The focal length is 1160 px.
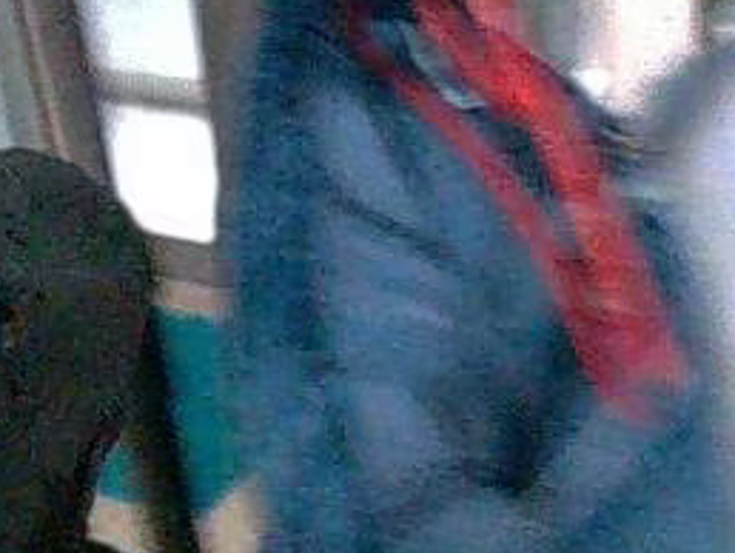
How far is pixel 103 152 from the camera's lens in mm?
349

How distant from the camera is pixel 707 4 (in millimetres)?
822

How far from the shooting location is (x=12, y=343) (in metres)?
0.08

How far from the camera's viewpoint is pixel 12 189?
9.5 cm

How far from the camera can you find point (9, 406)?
0.07 m
